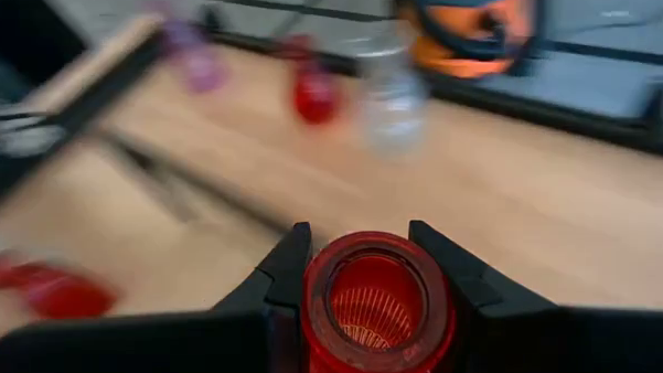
- Roughly how far is the spot at x=202, y=191 from the ribbed red vase near x=375, y=307 in the actual scene?
- 395mm
- Give me the range from the camera to the ribbed red vase near x=375, y=307.
- 87mm
- How far away from the viewer does the spot at x=655, y=30 sit?
- 1474mm
